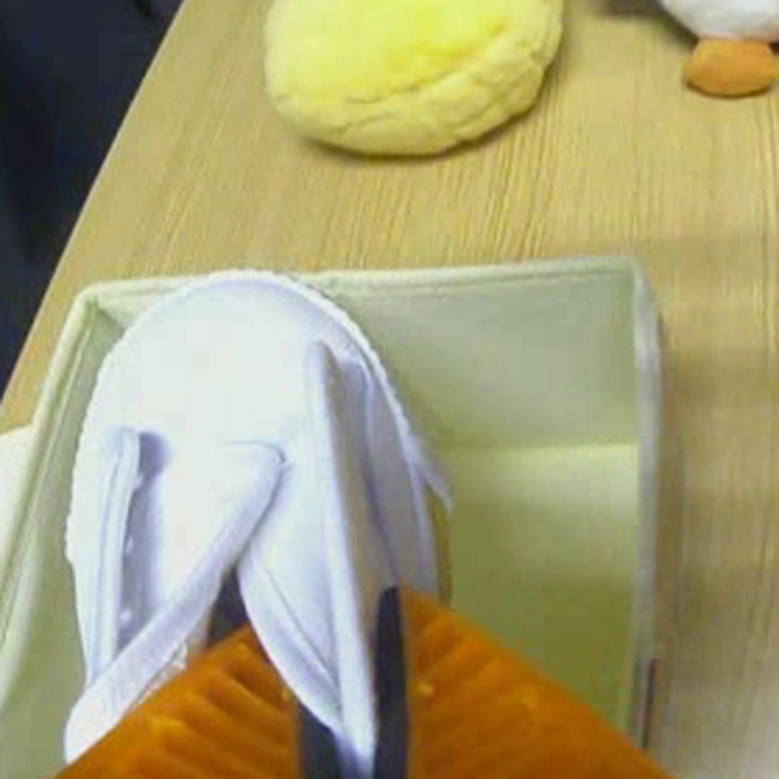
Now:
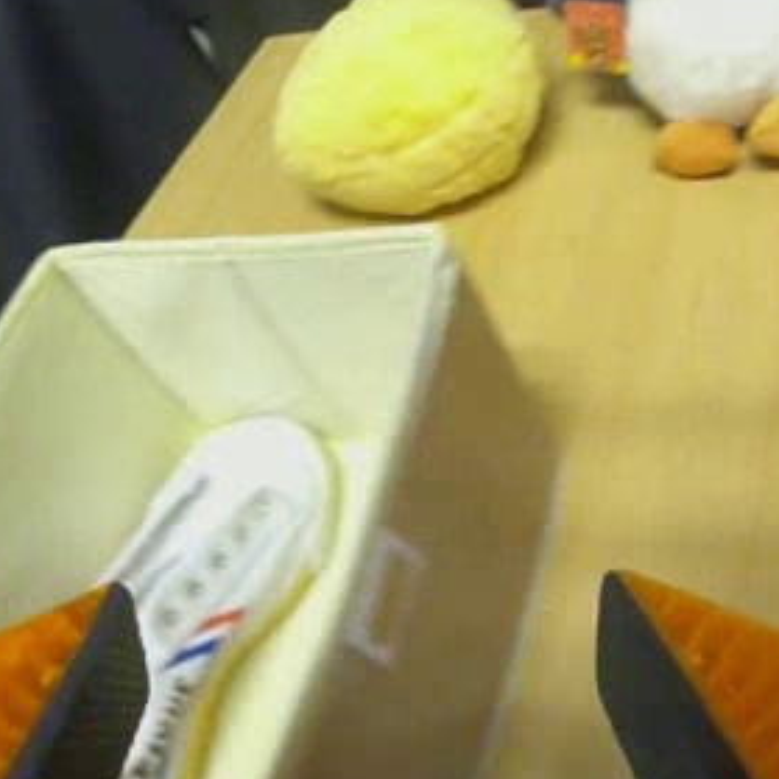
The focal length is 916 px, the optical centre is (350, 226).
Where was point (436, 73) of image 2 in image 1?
[460, 2]
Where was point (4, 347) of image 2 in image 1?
[65, 390]
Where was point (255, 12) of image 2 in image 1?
out of view
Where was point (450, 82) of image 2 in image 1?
[477, 11]
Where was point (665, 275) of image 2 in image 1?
[728, 208]
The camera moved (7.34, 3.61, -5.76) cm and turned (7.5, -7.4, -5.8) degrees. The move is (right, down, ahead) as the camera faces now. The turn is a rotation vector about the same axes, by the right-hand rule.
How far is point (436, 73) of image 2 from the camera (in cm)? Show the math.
In image 1: (460, 2)
Lens distortion: too large to triangulate
Depth ~ 48.5 cm
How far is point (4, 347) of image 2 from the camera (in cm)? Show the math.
In image 1: (65, 390)
Lens distortion: too large to triangulate
Depth ~ 34.3 cm
